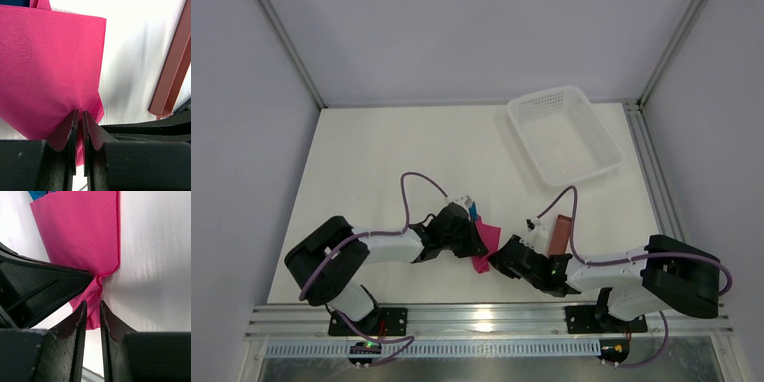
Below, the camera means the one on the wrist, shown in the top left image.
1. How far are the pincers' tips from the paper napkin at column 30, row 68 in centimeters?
approx 7cm
